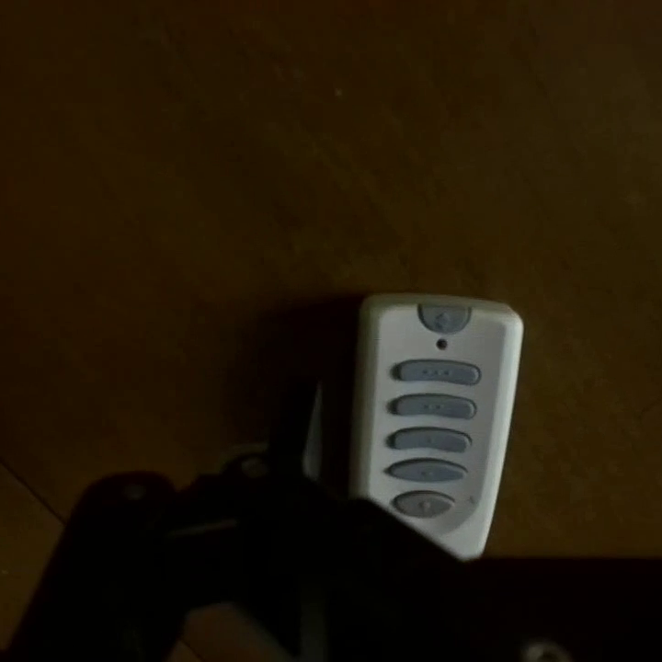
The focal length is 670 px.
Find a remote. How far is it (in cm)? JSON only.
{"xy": [433, 405], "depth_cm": 21.2}
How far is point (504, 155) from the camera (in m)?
0.20
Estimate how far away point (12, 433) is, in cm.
23.1
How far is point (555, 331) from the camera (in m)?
0.22
